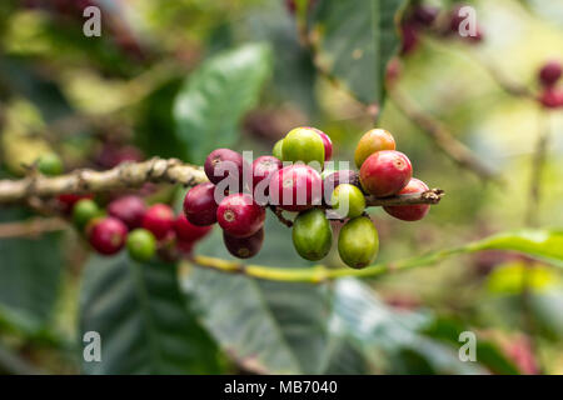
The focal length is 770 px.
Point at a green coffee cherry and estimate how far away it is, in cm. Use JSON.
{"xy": [312, 235], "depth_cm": 21.2}
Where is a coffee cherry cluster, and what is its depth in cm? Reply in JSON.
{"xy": [304, 194], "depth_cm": 20.6}
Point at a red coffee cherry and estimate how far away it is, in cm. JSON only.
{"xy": [385, 173], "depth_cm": 20.4}
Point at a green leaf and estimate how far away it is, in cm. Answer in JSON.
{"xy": [142, 320], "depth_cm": 34.6}
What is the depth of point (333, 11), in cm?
35.6
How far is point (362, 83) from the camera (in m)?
0.326
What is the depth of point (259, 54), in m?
0.398
